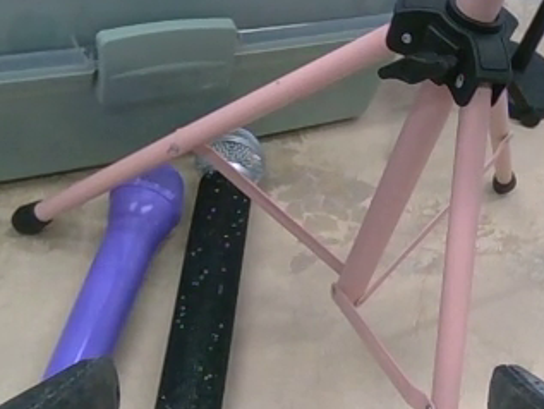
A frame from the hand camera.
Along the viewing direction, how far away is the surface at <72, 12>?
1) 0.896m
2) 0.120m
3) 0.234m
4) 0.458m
4

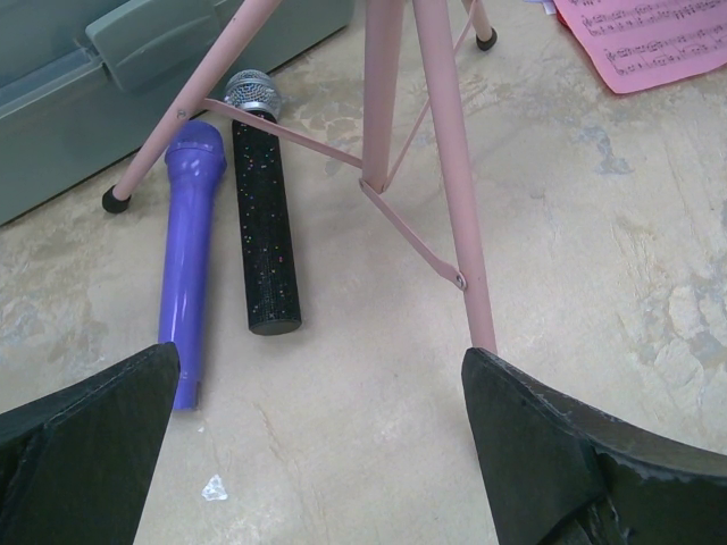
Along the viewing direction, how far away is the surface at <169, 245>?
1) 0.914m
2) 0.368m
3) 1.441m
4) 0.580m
2

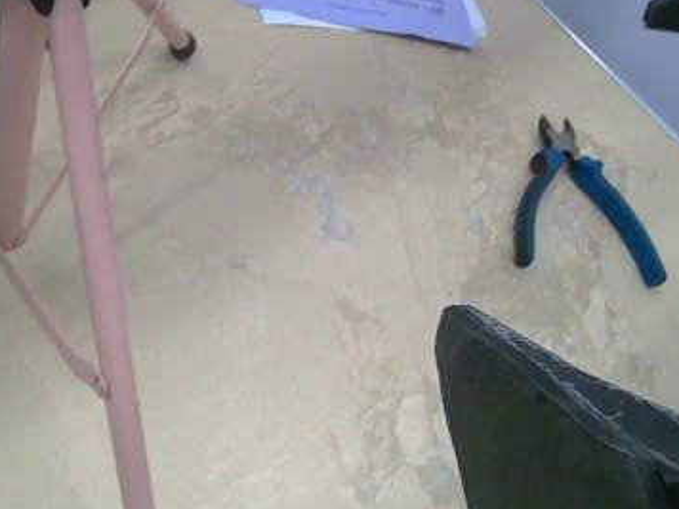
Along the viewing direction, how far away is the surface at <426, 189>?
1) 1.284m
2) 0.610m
2

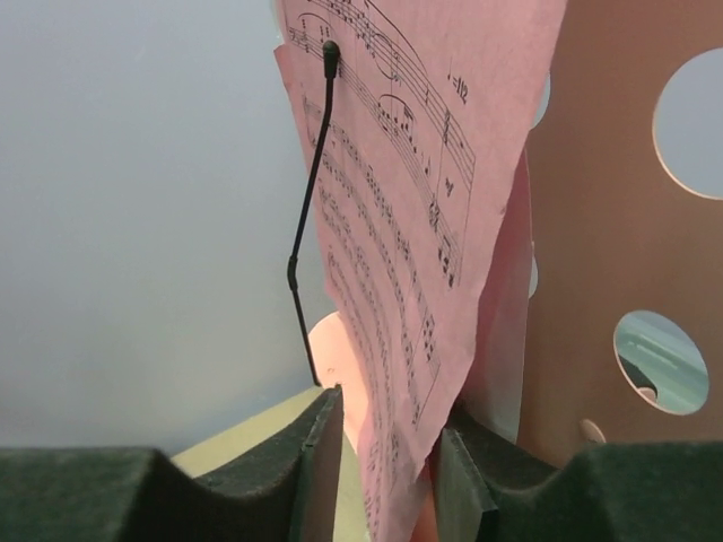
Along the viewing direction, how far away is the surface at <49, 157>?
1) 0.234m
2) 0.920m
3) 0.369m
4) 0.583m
4

